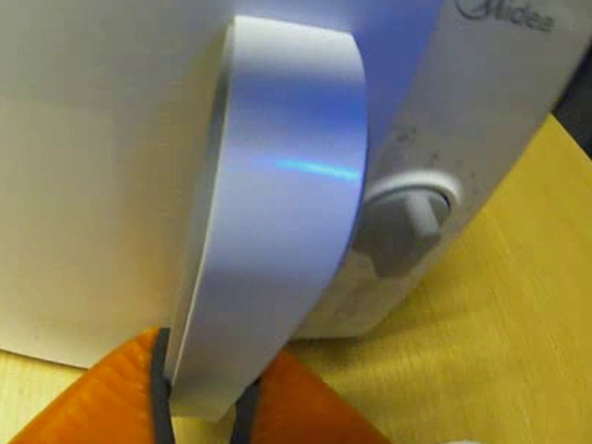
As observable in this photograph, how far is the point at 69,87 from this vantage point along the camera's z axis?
0.077 meters

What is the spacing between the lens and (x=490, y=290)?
0.302 metres

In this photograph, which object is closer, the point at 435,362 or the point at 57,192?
the point at 57,192

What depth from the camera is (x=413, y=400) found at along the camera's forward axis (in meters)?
0.242

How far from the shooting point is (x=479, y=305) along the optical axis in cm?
29.2

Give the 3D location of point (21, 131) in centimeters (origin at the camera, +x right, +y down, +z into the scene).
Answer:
(-5.7, -2.0, 8.4)

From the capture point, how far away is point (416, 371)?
0.254m

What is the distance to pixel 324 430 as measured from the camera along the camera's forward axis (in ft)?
0.314

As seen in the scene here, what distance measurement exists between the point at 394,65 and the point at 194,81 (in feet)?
0.125

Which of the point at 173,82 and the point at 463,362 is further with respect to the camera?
the point at 463,362

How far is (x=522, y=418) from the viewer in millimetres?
243

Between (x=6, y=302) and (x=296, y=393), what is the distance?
110mm

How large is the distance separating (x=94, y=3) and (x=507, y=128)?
0.331 ft

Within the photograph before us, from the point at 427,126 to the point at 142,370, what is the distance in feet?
0.328

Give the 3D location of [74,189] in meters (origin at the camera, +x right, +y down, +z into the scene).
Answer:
(-0.051, -0.007, 0.099)

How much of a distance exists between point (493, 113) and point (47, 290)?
0.470 ft

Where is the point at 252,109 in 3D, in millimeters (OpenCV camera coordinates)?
(-6, -17, 62)

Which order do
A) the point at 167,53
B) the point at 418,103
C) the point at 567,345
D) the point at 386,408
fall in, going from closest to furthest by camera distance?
the point at 167,53 < the point at 418,103 < the point at 386,408 < the point at 567,345

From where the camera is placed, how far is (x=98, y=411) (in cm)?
9.3

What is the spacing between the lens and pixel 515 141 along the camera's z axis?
0.379 ft

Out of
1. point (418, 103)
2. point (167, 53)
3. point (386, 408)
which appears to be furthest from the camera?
point (386, 408)

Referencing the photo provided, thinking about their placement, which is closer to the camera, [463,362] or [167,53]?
[167,53]

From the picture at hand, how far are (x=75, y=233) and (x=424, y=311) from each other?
0.227 meters
